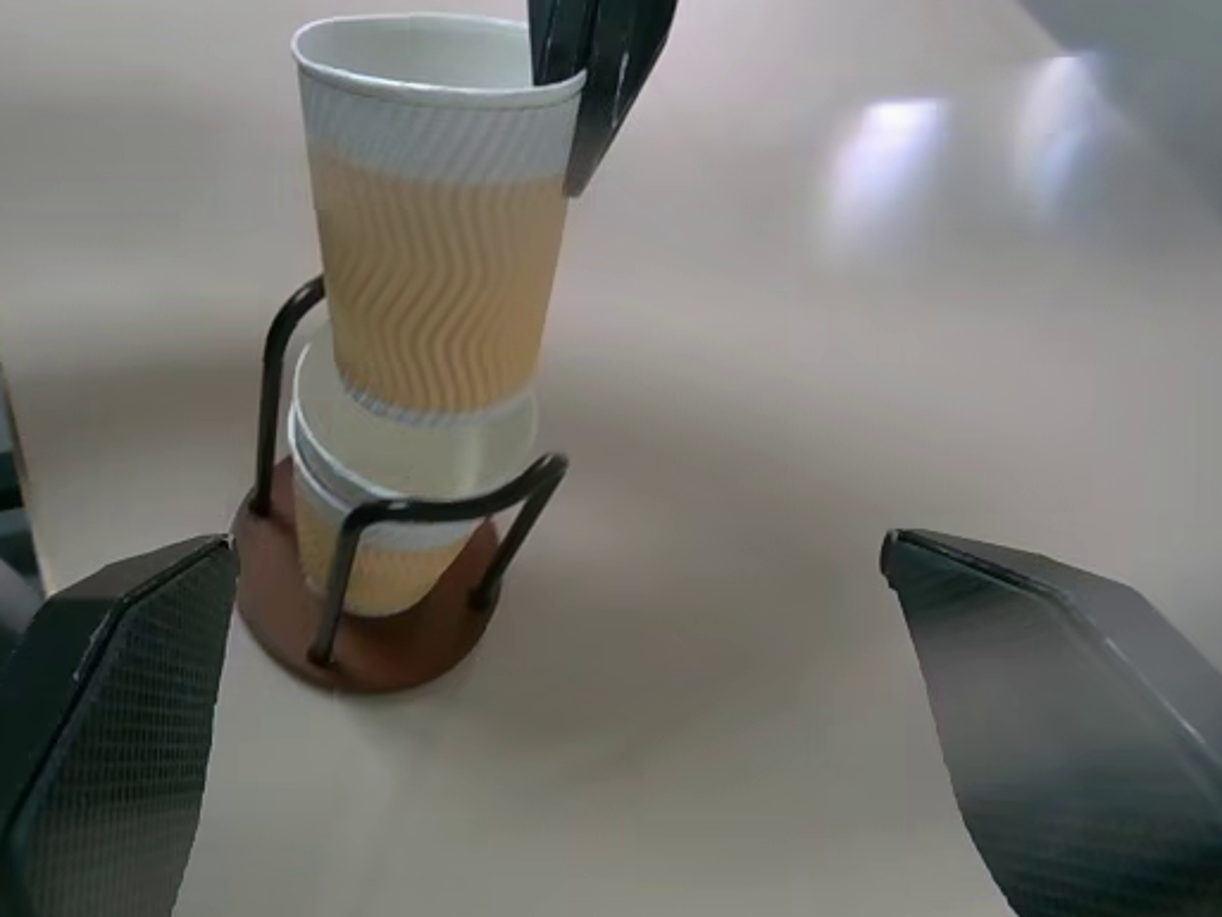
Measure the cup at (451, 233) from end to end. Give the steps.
True size ~ 9.8 cm
Edge pixels: (433, 14), (468, 418)
Size in the image = sqrt((468 - 433)**2 + (418 - 14)**2) = 406 px
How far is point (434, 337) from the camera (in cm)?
22.4
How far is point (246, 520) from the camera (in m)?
0.352
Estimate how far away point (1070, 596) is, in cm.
7.6
